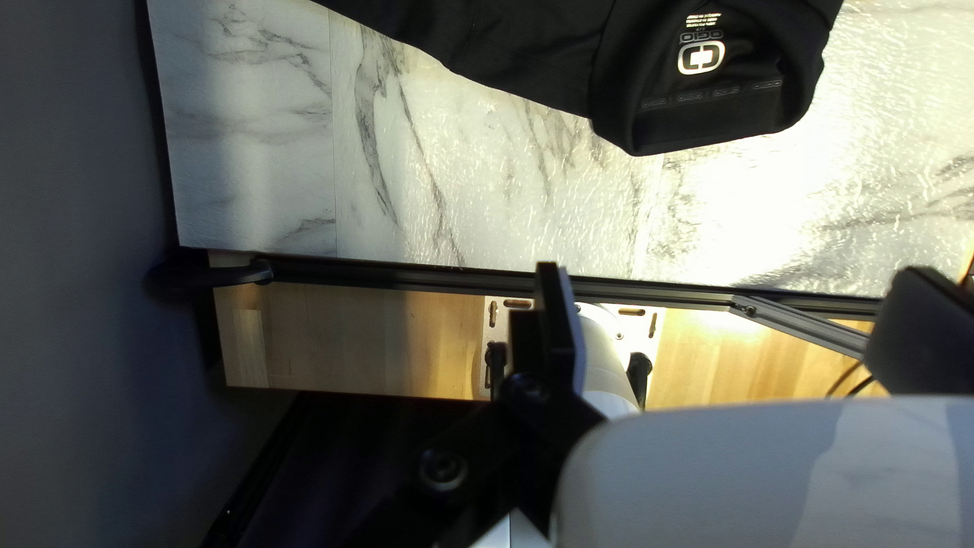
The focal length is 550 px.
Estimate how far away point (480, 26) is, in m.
0.464
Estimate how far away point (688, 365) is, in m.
0.592
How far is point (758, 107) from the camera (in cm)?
47.6
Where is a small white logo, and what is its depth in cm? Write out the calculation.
Location: (701, 54)
Edge pixels: (677, 60), (724, 54)
Size in pixels = sqrt((724 - 677)^2 + (60 - 54)^2) = 47 px
Real size: about 4.0 cm
Depth = focal length * real size / size in pixels = 550 * 4.0 / 47 = 46.8 cm
